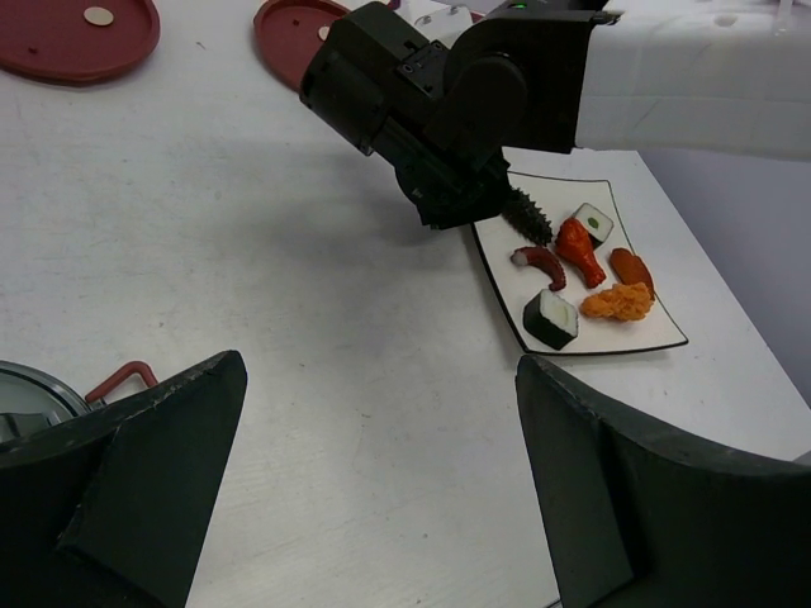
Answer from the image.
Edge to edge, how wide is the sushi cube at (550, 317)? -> Approximately 4.9 centimetres.
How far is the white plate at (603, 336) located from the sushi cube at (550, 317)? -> Approximately 9.2 centimetres.
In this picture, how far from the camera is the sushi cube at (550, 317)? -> Approximately 41.9 centimetres.
